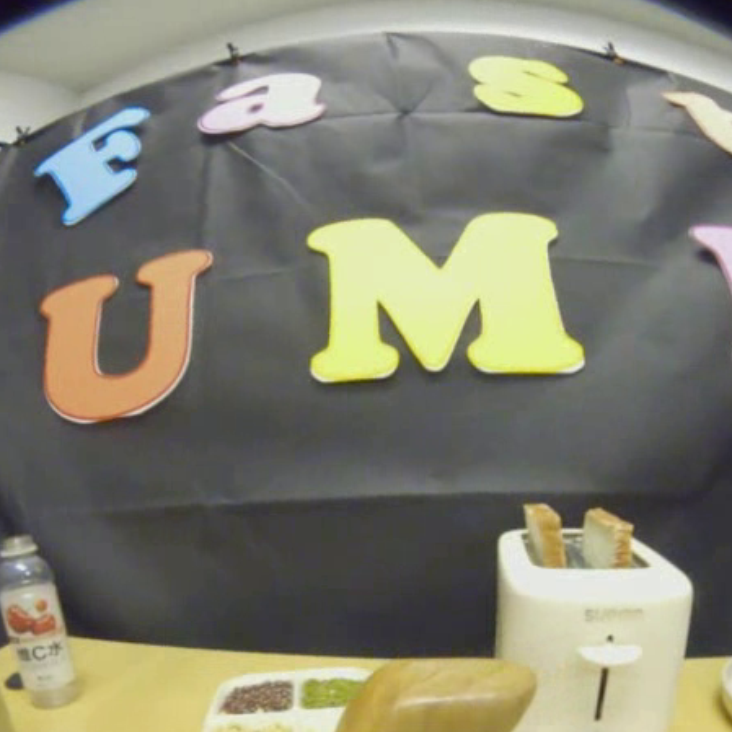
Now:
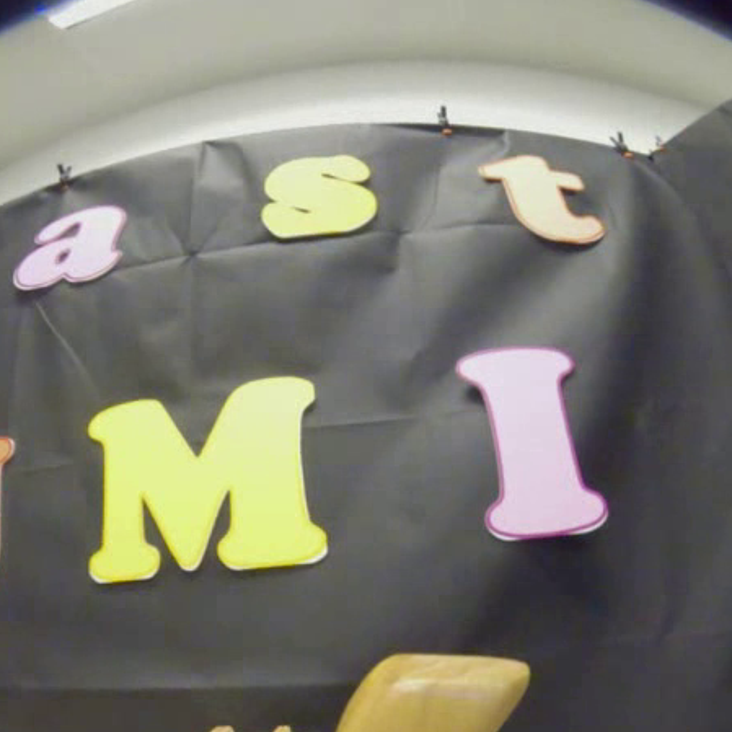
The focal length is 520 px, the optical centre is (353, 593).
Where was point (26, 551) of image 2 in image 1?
[226, 355]
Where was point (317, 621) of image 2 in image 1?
[570, 433]
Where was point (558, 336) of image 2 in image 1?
out of view
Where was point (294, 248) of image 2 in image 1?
[510, 120]
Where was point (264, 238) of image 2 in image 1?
[479, 109]
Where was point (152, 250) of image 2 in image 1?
[359, 106]
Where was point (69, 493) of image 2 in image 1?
[284, 297]
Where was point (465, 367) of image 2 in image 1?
[697, 233]
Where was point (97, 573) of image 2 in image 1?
[320, 371]
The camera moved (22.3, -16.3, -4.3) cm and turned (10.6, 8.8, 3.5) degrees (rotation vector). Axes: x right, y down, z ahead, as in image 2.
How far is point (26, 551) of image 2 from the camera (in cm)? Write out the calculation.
In image 1: (226, 355)
Lens distortion: too large to triangulate
Estimated depth ≈ 70.7 cm
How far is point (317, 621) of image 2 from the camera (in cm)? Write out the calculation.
In image 1: (570, 433)
Lens distortion: too large to triangulate
Estimated depth ≈ 69.6 cm
